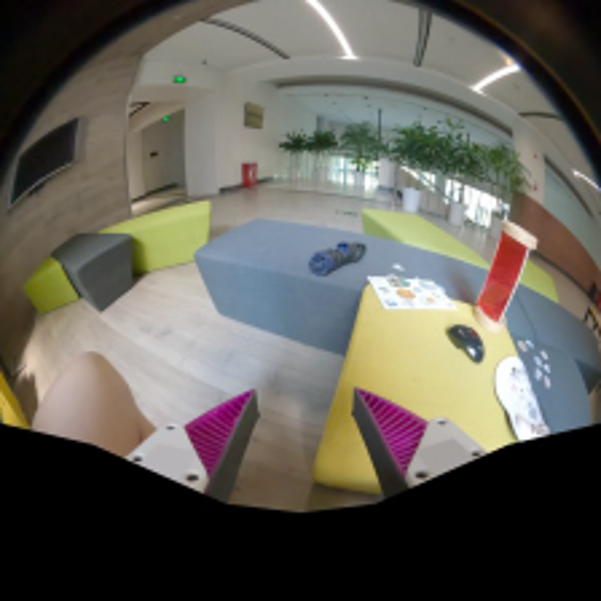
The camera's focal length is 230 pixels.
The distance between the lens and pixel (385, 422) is 10 centimeters.
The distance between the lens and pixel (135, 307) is 114 centimeters.
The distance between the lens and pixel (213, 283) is 94 centimeters.
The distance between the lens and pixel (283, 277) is 75 centimeters.
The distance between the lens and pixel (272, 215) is 283 centimeters.
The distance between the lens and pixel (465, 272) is 79 centimeters.
